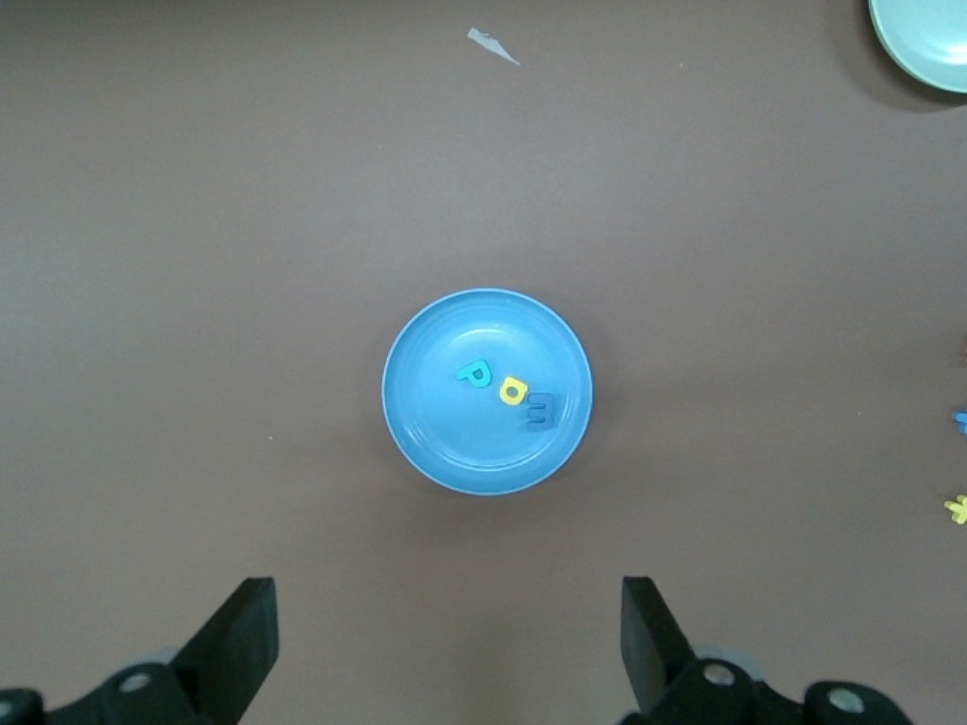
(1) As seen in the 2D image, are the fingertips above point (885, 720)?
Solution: yes
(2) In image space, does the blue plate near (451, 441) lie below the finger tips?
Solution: no
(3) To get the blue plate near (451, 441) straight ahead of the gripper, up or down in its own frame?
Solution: down
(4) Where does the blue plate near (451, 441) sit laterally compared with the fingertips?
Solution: left: 1.1 in
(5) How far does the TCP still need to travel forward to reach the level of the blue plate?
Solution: 16.0 in
